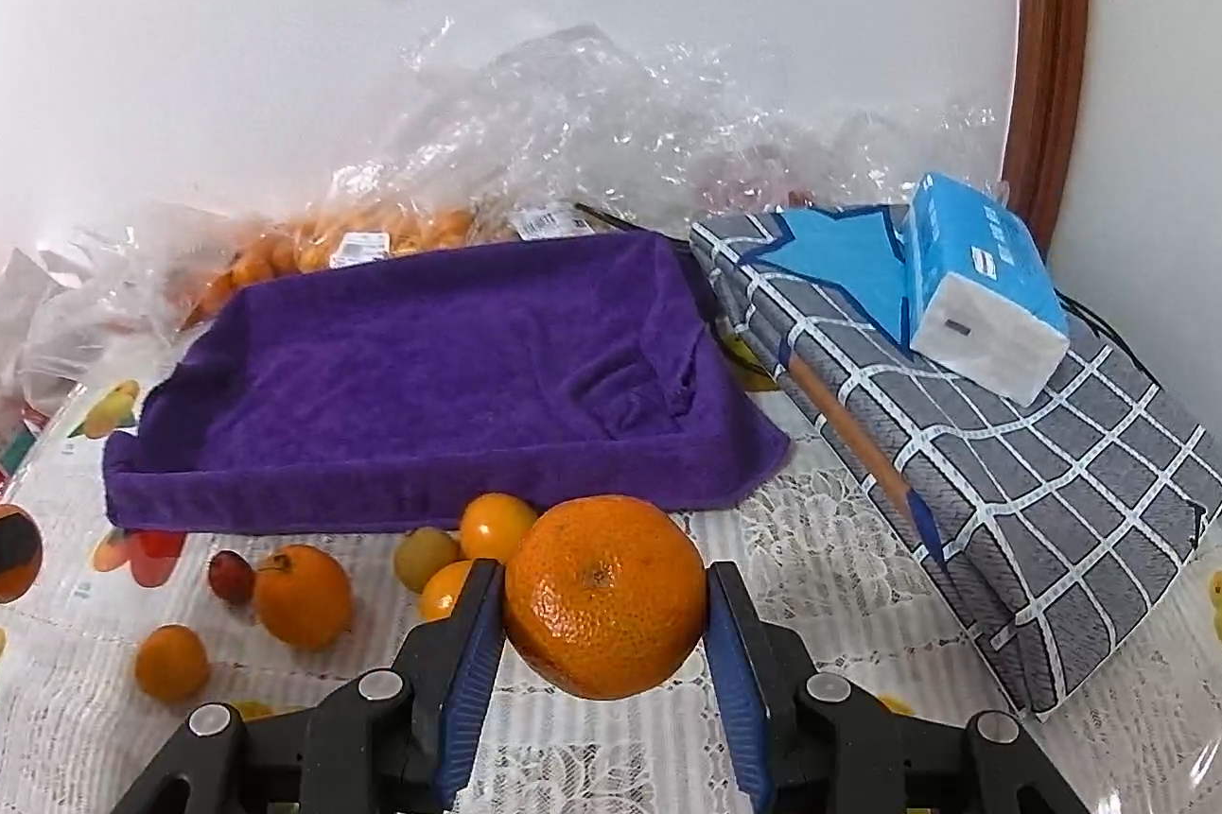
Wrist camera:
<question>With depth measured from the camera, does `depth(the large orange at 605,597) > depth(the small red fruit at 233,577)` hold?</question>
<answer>No.</answer>
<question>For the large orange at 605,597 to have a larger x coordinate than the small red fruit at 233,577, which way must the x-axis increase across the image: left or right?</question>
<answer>Right.</answer>
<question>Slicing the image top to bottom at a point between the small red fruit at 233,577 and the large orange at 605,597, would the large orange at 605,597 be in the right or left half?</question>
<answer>Right.</answer>
